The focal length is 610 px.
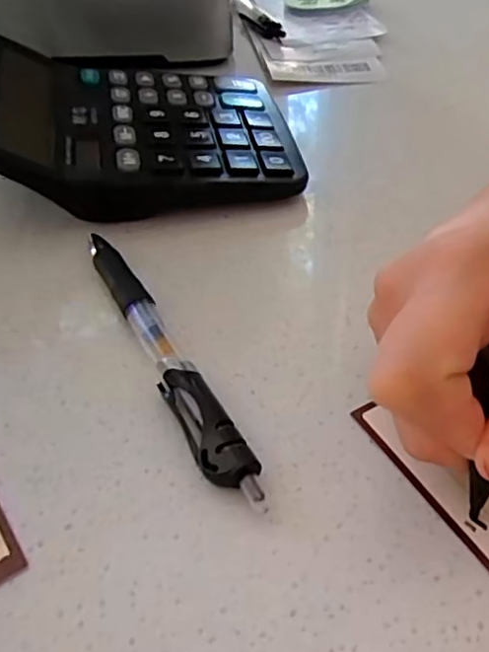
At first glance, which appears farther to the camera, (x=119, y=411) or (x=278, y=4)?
(x=278, y=4)

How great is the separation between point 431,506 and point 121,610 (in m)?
0.092

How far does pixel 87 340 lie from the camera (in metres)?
0.237

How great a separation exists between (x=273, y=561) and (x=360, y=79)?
0.322 meters

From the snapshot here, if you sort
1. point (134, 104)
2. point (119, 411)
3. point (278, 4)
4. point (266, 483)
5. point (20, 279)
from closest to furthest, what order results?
point (266, 483) → point (119, 411) → point (20, 279) → point (134, 104) → point (278, 4)

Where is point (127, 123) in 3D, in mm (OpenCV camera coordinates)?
(-53, -94, 300)

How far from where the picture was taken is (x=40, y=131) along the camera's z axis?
28.4 cm

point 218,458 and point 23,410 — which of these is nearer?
point 218,458

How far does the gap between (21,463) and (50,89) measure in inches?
7.89

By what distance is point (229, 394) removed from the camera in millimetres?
213

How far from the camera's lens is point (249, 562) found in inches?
6.67

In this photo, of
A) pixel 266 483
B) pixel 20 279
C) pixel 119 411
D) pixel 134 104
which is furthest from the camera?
pixel 134 104

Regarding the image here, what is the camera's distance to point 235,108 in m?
0.324

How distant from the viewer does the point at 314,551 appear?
0.170 metres

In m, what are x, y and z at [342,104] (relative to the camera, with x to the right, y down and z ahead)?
(0.063, -0.139, 0.382)

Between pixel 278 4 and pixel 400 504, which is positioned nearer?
pixel 400 504

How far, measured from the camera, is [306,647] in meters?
0.152

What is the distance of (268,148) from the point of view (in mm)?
300

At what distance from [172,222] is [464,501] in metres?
0.180

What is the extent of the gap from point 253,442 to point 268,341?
4.6 centimetres

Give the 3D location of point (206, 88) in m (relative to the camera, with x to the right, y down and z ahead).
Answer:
(-0.019, -0.128, 0.340)

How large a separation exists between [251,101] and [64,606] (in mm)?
263

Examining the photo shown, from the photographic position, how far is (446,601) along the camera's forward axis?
0.512ft
